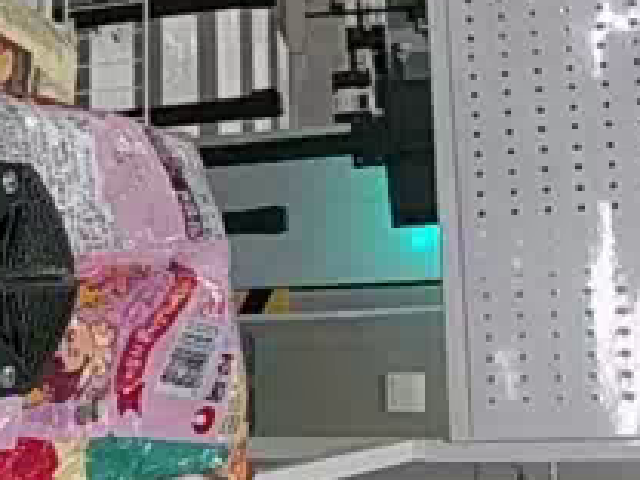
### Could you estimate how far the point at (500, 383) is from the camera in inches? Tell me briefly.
It's roughly 20.0 inches from the lens.

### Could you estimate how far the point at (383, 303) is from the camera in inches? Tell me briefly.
It's roughly 86.2 inches from the lens.

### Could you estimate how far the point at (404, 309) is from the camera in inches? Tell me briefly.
It's roughly 83.7 inches from the lens.

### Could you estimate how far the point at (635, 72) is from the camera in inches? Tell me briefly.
It's roughly 21.4 inches from the lens.

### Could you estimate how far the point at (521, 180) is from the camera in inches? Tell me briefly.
It's roughly 21.0 inches from the lens.

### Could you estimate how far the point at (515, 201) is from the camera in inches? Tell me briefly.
It's roughly 20.8 inches from the lens.

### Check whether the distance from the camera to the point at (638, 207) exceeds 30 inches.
no

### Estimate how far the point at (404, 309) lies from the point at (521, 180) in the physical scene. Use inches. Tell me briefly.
Estimated: 63.7 inches.

